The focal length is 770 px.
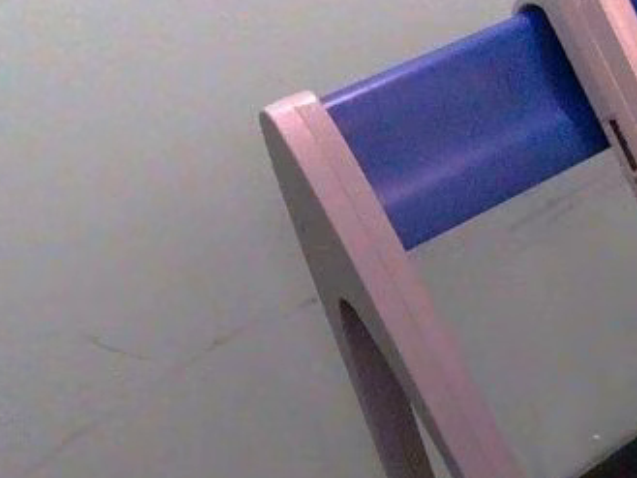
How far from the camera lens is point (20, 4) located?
1.297 feet

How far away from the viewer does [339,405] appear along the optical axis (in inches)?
16.77

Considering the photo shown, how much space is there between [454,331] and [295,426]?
0.102 meters

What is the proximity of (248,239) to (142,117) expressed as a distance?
0.084m

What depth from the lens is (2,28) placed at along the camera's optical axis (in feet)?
1.292

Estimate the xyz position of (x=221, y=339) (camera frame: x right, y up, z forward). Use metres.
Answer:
(-0.051, -0.055, 0.414)

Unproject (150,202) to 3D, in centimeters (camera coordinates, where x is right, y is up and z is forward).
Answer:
(-8.7, 1.9, 40.8)

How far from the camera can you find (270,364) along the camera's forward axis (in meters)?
0.419

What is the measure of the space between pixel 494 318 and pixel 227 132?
178 millimetres

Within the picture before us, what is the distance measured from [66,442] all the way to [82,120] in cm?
16.5

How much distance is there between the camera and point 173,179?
0.411 m

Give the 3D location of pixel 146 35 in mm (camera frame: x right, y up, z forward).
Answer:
(-89, 105, 409)

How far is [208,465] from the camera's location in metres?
0.408

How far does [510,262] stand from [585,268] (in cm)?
4.9

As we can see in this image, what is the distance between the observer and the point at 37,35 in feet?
1.303

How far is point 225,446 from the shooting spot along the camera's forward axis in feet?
1.348

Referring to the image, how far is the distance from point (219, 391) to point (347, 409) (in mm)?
72

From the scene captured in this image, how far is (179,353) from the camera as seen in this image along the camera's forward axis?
40.9 cm
